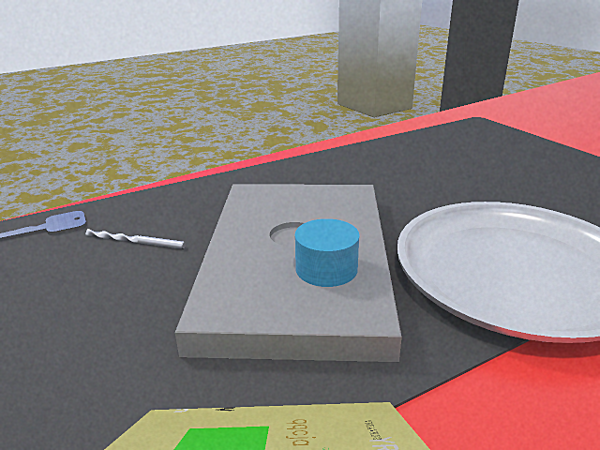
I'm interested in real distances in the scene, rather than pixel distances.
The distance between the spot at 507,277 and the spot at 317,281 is 10.7 cm.
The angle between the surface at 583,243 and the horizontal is 24 deg.
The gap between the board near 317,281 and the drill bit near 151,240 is 2.0 cm.
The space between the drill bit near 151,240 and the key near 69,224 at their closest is 1.0 cm.
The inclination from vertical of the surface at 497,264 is 90 deg.
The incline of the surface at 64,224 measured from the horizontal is 1 deg.
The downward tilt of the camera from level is 29 deg.
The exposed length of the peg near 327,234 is 2.1 cm.
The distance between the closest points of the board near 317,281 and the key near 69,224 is 9.4 cm.
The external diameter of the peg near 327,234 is 3.2 cm.
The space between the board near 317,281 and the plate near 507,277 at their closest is 0.7 cm.
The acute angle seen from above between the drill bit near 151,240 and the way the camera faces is 74 deg.
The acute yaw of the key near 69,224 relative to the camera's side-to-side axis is 25 deg.
